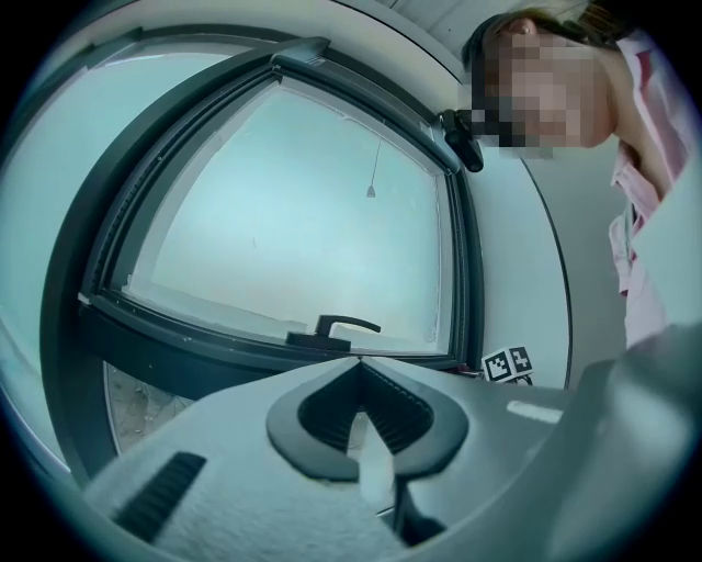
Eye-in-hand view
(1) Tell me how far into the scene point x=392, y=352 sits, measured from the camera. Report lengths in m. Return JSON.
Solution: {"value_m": 0.36}
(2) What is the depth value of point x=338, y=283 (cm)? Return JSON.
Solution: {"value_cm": 35}
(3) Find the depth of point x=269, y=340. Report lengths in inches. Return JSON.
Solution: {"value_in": 10}
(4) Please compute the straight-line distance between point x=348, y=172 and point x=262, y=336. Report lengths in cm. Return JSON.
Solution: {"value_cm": 44}
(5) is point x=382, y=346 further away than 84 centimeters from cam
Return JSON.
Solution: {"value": false}
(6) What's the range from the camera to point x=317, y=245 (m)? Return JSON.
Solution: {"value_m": 0.34}
